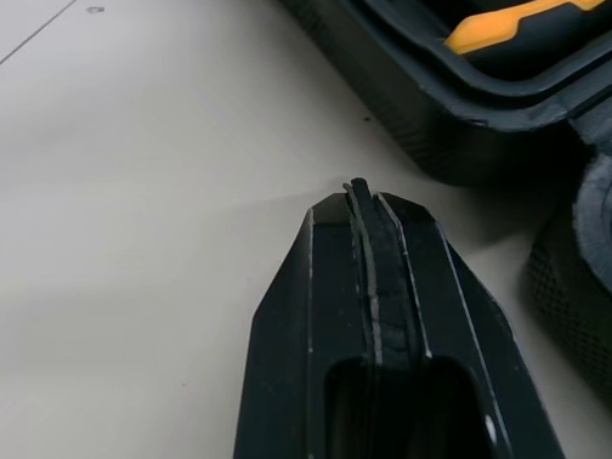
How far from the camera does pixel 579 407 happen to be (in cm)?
8.3

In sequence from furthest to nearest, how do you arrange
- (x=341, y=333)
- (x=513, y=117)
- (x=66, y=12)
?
(x=66, y=12)
(x=513, y=117)
(x=341, y=333)

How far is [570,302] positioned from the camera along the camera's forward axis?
75 mm

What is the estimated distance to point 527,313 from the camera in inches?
3.56

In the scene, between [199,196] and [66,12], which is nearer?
[199,196]

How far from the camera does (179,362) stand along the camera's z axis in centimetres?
9.5

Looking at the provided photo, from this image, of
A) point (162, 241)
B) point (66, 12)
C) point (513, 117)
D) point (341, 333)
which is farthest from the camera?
point (66, 12)

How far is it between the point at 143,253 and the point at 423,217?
6.0 cm

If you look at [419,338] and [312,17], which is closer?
[419,338]

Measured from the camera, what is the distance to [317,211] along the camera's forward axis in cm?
7.8

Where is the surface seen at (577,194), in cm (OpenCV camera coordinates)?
(4.3, -0.6, 7.2)

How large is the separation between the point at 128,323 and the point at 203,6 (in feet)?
0.28

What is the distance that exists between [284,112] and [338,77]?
0.056 ft

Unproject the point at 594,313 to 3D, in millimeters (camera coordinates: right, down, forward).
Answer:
(45, 13, 71)

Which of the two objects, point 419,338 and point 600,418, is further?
point 600,418

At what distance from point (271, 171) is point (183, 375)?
45mm

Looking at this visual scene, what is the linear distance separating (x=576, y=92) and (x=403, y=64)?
31 mm

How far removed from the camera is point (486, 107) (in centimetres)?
7.8

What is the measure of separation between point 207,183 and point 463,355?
6.8cm

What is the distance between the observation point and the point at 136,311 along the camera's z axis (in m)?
0.10

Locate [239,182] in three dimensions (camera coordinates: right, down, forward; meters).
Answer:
(-0.014, -0.010, 0.104)

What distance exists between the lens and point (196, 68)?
0.12 metres

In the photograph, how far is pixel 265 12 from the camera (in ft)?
0.42
